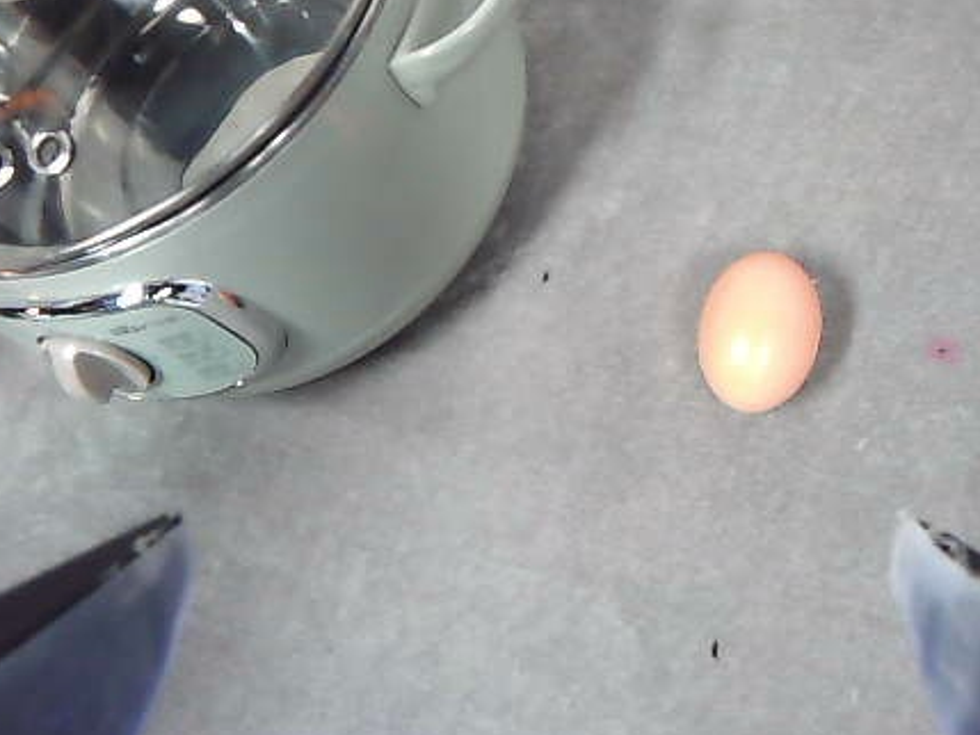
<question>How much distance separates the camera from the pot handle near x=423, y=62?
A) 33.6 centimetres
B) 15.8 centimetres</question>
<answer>A)</answer>
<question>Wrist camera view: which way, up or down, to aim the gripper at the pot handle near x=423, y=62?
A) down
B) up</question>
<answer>B)</answer>
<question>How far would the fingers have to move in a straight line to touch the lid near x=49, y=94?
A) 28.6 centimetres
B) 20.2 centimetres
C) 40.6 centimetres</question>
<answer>C)</answer>
